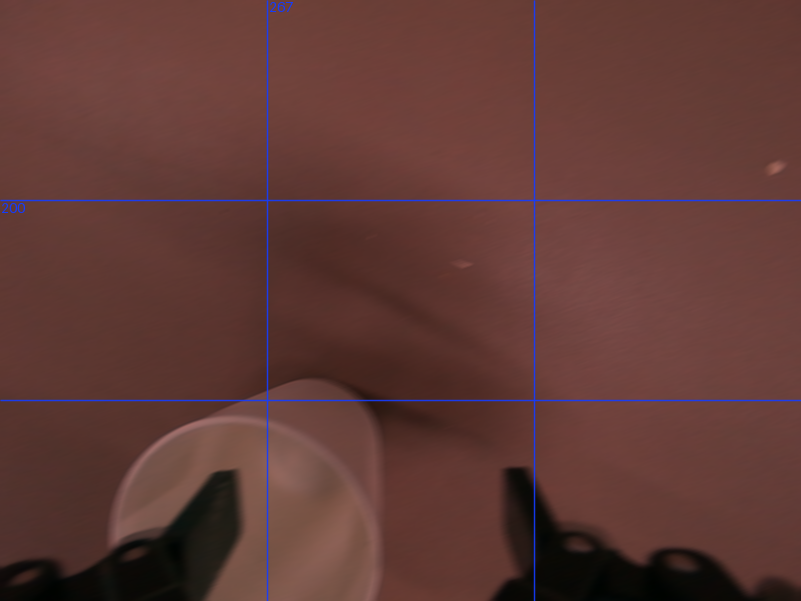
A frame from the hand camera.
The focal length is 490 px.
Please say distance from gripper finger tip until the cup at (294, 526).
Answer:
Approx. 2 in.
